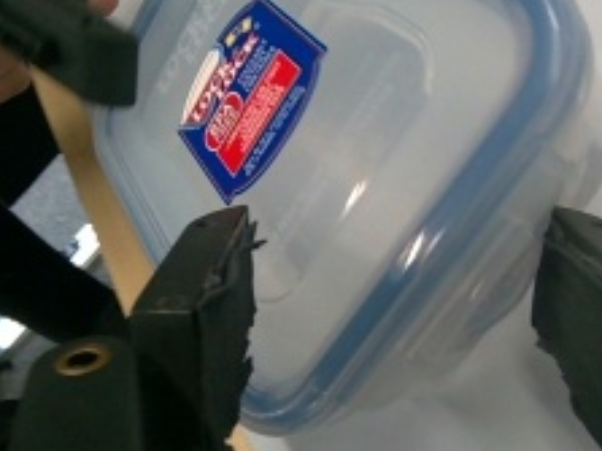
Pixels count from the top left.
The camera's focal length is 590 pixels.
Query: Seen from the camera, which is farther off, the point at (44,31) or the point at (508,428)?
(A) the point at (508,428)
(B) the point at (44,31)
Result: B
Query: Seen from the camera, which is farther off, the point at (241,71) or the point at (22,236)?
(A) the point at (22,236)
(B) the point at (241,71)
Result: A
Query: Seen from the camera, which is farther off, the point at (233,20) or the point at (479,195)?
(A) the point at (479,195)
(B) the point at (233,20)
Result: B
